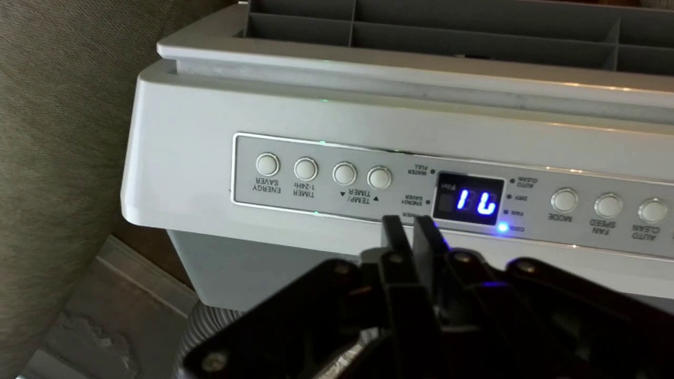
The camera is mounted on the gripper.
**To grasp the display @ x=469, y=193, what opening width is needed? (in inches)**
about 1.6in

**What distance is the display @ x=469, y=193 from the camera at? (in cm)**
about 24.5cm

